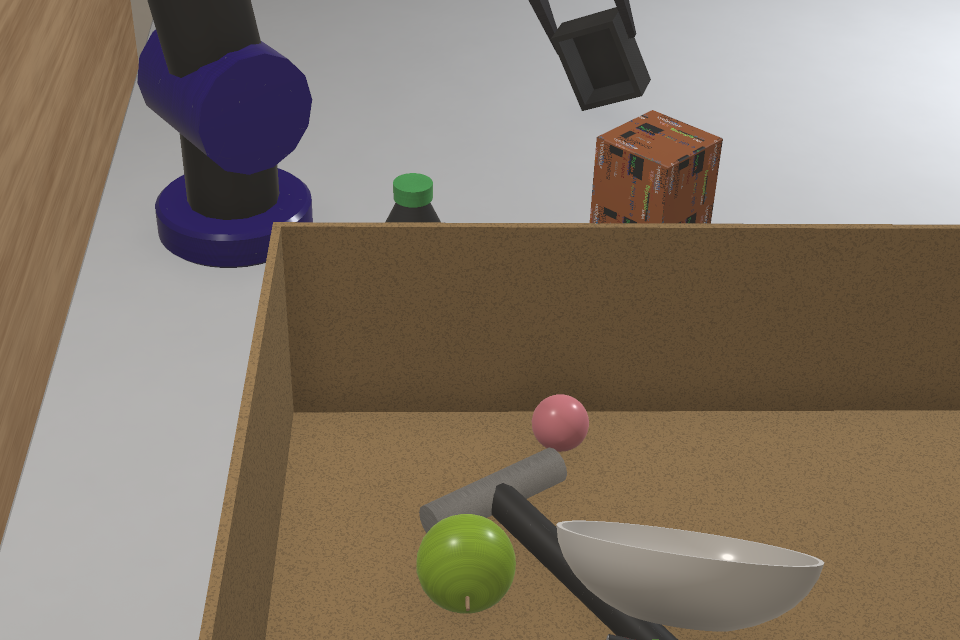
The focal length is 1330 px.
sensor-to-hammer at pixel (534,529) distance (cm):
89.7
the spot at pixel (559,329)/the bowl at pixel (685,577) farther from lens:
spot at pixel (559,329)
depth to the ball at pixel (560,422) (cm):
97.4
the tray at pixel (601,59) camera range (cm):
146.6
greater camera distance (the spot at pixel (368,212), the spot at pixel (461,436)):
spot at pixel (368,212)
the spot at pixel (391,411) distance to camera (cm):
103.5
